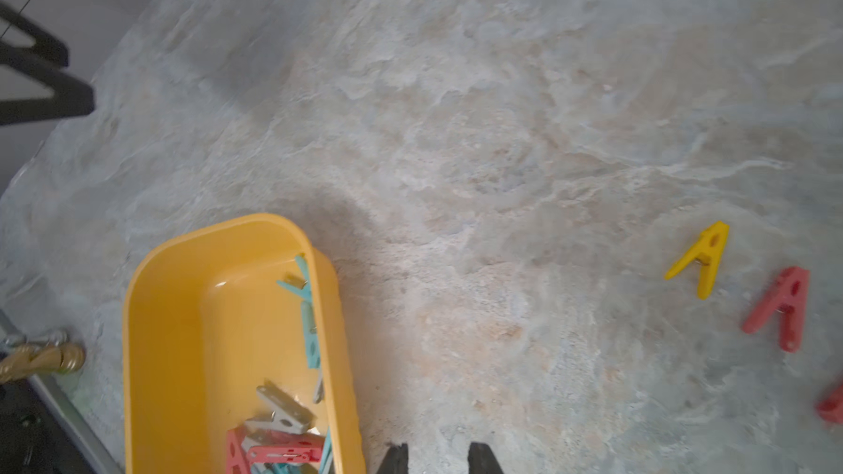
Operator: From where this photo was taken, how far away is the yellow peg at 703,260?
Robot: It's about 24.3 centimeters away.
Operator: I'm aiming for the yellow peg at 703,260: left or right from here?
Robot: From what I can see, right.
